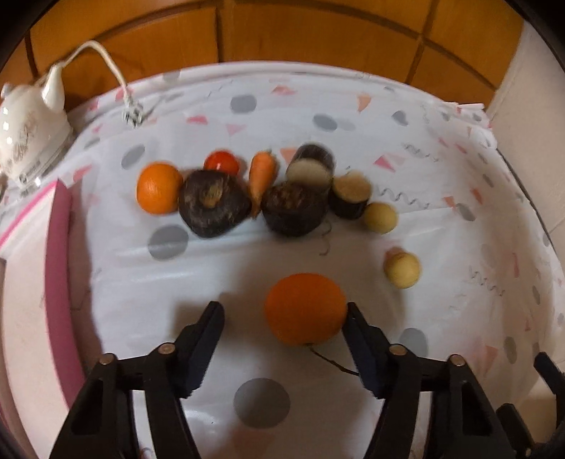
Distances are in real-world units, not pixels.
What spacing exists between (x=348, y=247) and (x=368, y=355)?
90mm

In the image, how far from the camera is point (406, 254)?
13.1 cm

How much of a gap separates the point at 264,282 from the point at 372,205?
9.4 centimetres

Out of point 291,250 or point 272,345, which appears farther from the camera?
point 291,250

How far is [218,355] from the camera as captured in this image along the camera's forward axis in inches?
4.06

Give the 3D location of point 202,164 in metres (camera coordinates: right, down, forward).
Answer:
(-0.071, -0.059, 0.181)

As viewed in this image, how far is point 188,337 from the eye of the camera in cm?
7.7

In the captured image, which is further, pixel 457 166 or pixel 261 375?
pixel 457 166

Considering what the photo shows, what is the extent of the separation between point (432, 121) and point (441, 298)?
315 mm

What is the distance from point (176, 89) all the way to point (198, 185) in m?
0.27

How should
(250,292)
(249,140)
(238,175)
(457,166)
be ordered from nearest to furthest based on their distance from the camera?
(250,292), (238,175), (249,140), (457,166)

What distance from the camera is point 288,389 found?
0.10 metres

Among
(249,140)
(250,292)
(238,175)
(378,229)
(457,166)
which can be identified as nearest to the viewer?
(250,292)

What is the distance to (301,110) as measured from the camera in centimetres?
24.4

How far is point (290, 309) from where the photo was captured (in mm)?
92

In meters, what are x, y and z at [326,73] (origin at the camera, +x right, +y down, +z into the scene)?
(0.078, -0.283, 0.319)

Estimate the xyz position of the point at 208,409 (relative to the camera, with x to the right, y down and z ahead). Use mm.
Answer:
(-41, 97, 84)

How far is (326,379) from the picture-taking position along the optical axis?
0.330 ft

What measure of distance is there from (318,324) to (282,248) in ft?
0.21

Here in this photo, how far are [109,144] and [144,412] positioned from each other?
27.0cm

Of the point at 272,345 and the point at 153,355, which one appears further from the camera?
the point at 272,345

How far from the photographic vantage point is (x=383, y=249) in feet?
0.50

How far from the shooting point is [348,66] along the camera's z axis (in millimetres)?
320
